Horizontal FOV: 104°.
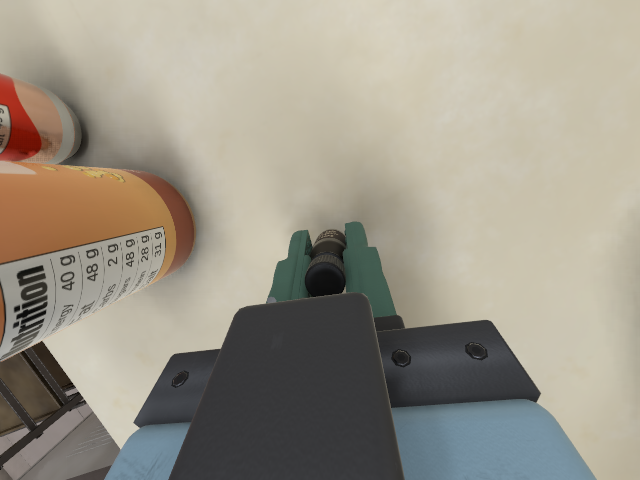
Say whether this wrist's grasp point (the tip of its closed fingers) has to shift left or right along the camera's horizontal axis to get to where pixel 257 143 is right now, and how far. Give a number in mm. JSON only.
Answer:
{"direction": "left", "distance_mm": 55}

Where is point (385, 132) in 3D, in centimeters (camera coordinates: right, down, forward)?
(4.8, -7.9, 18.4)

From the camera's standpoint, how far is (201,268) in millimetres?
221

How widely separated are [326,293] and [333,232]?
0.057 metres

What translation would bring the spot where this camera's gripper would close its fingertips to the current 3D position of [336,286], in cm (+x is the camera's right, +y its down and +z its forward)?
(0.1, 1.7, -5.2)

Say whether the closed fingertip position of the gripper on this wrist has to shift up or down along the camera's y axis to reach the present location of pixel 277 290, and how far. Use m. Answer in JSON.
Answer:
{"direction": "down", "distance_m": 0.019}

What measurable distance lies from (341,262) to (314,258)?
0.014 metres

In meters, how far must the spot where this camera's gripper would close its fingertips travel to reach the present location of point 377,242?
0.059

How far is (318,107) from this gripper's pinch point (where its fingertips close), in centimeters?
10.4

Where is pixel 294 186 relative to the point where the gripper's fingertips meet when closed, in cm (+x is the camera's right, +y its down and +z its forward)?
(-2.7, -4.5, 4.0)

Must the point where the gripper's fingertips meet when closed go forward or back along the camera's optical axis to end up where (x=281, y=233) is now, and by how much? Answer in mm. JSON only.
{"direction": "forward", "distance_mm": 49}

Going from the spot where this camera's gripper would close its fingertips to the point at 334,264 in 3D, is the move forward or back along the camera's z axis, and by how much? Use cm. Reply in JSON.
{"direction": "back", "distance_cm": 5.3}

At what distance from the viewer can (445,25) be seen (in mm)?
166

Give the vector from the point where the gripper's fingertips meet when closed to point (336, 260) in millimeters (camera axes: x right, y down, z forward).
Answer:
(1, 6, -46)

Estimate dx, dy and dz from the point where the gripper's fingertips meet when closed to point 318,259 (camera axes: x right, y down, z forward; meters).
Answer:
(-0.007, 0.006, -0.047)

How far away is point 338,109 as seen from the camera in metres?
0.183

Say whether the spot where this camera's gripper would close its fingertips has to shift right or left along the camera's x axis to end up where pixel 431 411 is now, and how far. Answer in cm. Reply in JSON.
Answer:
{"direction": "right", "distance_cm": 1.7}

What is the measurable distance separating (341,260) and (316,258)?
13mm

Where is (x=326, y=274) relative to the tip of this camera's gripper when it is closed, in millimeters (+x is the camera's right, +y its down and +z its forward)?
(-4, 11, -53)

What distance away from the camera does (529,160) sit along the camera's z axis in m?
0.179
